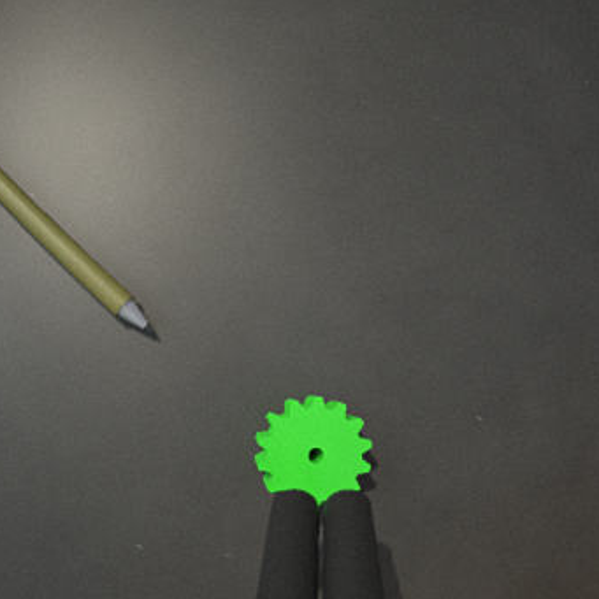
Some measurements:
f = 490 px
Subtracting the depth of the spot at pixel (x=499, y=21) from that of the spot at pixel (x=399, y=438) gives -4.9 cm.
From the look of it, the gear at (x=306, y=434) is 16.6 cm from the camera.
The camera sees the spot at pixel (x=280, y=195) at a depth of 19.9 cm.
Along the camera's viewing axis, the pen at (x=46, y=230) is 17.2 cm out.
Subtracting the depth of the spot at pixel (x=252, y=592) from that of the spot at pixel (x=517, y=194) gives 4.8 cm.
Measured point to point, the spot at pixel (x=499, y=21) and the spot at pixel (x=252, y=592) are 31.7 cm apart.
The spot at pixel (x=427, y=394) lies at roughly 19.4 cm from the camera.
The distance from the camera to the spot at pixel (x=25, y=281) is 17.8 cm.
